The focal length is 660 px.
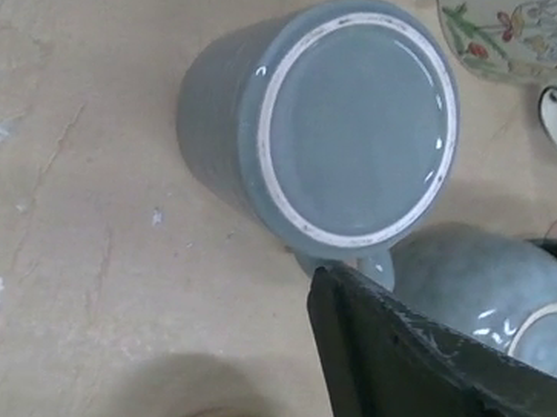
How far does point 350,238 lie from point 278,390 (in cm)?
13.7

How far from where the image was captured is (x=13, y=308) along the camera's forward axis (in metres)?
0.29

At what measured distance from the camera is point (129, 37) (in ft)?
0.95

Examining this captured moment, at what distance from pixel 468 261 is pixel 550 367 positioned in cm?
6.1

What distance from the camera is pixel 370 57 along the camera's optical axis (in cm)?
25.4

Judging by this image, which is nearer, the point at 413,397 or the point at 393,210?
the point at 413,397

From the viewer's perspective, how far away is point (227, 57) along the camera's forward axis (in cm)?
26.6

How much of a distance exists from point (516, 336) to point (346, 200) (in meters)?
0.12

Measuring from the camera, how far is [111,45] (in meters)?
0.29

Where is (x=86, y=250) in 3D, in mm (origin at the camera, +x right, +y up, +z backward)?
(-89, -20, -299)

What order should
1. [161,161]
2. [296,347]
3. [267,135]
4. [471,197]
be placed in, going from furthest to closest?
[471,197]
[296,347]
[161,161]
[267,135]

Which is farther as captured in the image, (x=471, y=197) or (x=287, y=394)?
(x=471, y=197)

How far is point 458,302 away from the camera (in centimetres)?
32.4

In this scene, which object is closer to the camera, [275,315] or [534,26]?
[534,26]

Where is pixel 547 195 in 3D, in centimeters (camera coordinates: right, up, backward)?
(16.5, 0.9, -43.7)

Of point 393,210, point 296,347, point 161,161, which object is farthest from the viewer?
point 296,347

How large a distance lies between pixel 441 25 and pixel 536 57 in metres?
0.06

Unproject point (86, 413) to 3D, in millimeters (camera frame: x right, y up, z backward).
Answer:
(-93, -99, -315)

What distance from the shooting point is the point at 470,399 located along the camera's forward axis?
85mm

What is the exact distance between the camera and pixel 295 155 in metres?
0.25

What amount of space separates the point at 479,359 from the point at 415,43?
18.4 centimetres

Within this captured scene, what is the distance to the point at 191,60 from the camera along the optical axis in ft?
1.01

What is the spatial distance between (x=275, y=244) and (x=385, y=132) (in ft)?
0.35
